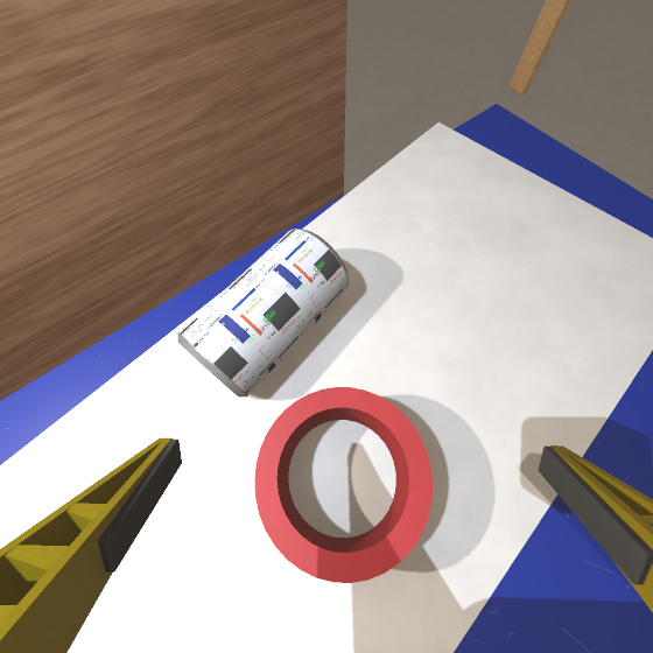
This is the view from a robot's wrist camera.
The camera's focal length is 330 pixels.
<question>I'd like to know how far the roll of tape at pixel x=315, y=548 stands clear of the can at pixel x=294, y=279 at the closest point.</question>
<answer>3.1 centimetres.</answer>
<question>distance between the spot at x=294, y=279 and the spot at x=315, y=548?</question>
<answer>16.0 centimetres.</answer>
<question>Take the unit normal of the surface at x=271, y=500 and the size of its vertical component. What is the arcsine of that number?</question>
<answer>90 degrees.</answer>
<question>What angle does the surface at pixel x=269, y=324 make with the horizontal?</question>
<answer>40 degrees.</answer>
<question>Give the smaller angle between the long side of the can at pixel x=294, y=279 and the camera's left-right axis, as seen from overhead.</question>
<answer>50 degrees.</answer>
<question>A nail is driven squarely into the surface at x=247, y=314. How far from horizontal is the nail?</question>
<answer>77 degrees.</answer>
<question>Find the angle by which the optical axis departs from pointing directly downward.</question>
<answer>25 degrees.</answer>
